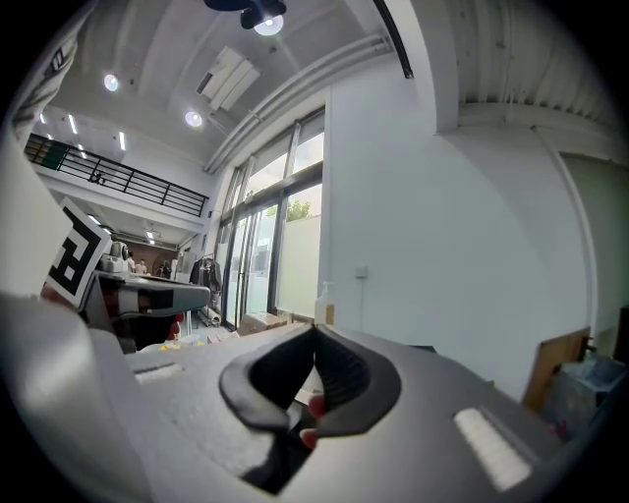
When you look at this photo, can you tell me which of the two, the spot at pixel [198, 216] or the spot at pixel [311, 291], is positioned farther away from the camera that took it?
spot at pixel [198, 216]
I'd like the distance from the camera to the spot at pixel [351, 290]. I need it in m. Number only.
1.06
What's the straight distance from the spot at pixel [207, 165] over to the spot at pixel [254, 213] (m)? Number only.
3.83
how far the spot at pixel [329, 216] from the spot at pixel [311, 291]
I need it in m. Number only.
0.87
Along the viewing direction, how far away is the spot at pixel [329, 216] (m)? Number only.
1.29
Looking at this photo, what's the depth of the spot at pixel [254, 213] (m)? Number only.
2.71
